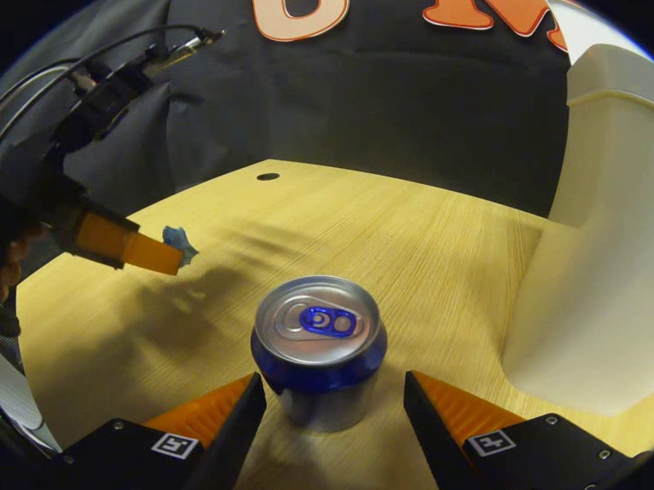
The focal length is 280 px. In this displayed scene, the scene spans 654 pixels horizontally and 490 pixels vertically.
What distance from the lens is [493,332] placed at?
216mm

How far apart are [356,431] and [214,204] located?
47.5cm

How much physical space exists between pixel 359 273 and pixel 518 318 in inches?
7.03

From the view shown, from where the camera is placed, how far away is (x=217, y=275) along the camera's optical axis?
30.5cm

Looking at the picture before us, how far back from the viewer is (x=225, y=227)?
0.407 metres

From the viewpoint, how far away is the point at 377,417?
158 millimetres

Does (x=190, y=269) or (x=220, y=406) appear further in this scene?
(x=190, y=269)

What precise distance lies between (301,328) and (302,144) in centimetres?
62.4

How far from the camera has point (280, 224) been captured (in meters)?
0.405

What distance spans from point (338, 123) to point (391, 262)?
401 millimetres

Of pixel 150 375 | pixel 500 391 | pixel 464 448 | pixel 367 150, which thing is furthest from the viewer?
pixel 367 150

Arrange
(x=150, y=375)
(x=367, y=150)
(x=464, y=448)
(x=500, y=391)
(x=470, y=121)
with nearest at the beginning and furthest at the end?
(x=464, y=448), (x=500, y=391), (x=150, y=375), (x=470, y=121), (x=367, y=150)

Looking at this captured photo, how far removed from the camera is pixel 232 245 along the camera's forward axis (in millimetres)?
360

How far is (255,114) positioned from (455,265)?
0.593 meters

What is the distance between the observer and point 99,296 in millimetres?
270

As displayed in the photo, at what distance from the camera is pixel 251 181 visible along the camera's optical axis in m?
0.581

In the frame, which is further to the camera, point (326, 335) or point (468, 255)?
point (468, 255)

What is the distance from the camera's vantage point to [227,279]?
0.300 meters

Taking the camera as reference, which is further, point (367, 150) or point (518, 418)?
point (367, 150)

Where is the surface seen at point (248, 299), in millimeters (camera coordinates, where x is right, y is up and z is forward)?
(-82, -63, 272)

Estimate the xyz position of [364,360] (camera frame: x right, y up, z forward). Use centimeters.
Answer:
(1.6, -5.4, 10.3)

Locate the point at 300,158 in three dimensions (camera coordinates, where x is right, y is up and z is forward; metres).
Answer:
(-0.069, 0.255, 0.681)

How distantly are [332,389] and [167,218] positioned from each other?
18.95 inches
